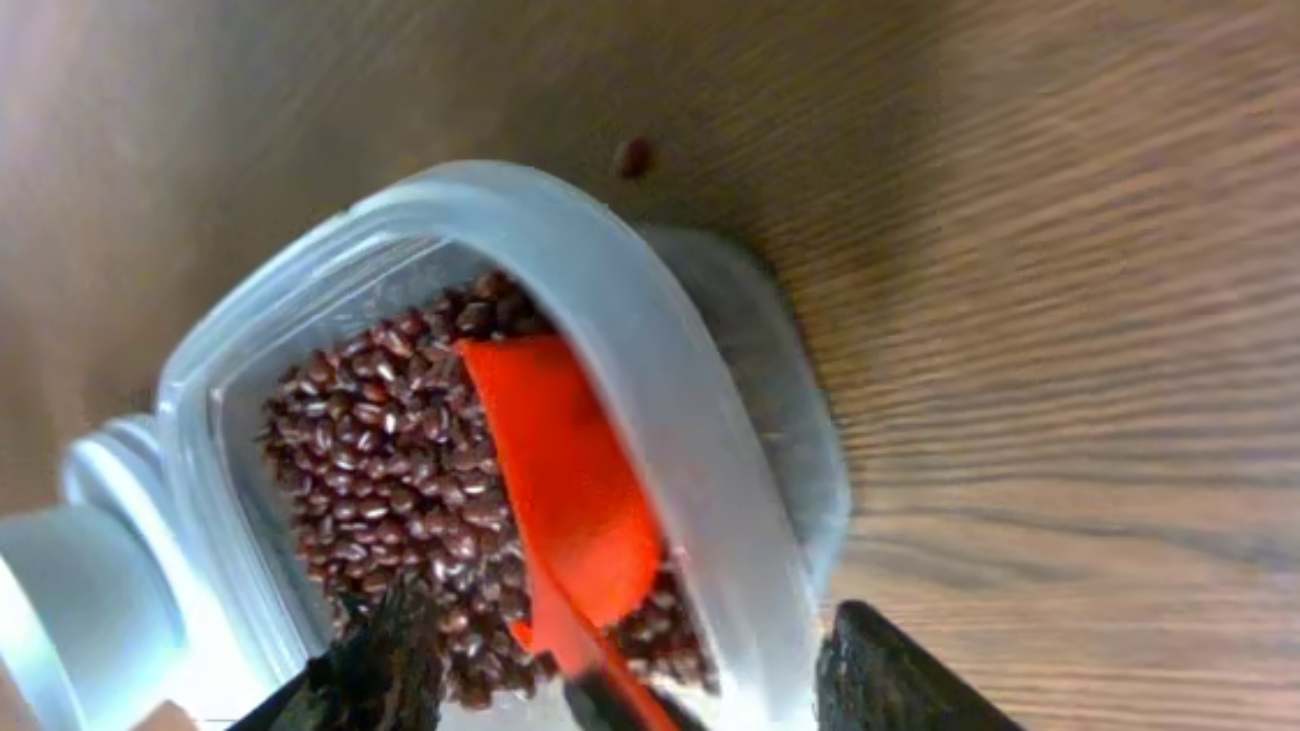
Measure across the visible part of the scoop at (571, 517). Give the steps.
Real span ≈ 6.2 cm
Opposite edges: (532, 338), (615, 720)
Apparent span = √((615 - 532)² + (720 - 338)²) = 391 px
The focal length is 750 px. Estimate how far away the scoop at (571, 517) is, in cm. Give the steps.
Depth = focal length · real span / apparent span = 750 · 6.2 / 391 = 11.9 cm
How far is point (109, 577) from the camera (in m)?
0.312
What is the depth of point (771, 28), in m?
0.144
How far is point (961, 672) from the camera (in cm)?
15.9
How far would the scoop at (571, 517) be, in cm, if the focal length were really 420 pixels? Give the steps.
Depth = focal length · real span / apparent span = 420 · 6.2 / 391 = 6.7 cm
